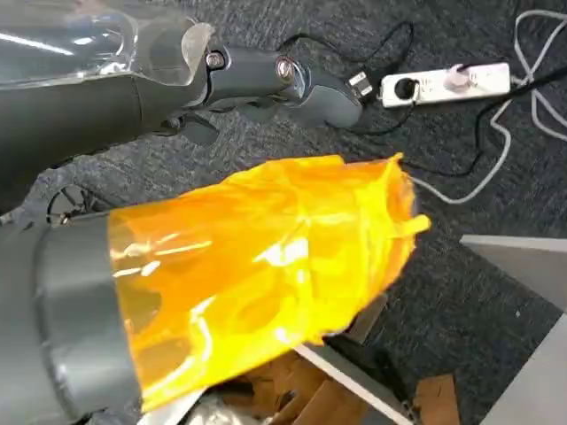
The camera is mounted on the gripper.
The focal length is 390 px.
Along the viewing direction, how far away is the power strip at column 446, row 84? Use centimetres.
It's roughly 62.9 centimetres from the lens.
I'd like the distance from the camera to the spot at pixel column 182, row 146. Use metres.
Roughly 0.624 metres.
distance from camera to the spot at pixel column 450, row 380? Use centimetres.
About 70.7 centimetres from the camera.
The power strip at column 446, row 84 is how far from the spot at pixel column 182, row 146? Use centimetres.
Somewhere around 43.4 centimetres.
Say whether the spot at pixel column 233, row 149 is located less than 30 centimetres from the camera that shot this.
No
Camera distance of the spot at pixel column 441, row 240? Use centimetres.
It's 68.1 centimetres away.
